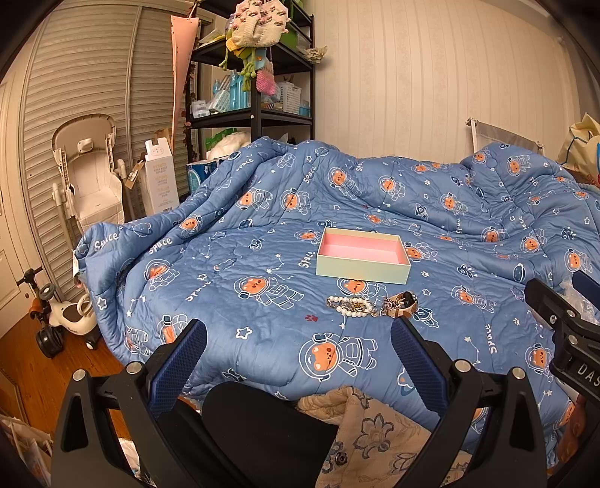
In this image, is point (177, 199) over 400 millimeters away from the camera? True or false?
True.

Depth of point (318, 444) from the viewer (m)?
0.202 meters.

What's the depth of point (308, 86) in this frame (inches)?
54.3 inches.

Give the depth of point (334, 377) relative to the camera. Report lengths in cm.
26.7 centimeters.

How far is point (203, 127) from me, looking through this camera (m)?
1.087 meters.

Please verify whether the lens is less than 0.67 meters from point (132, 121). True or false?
False.

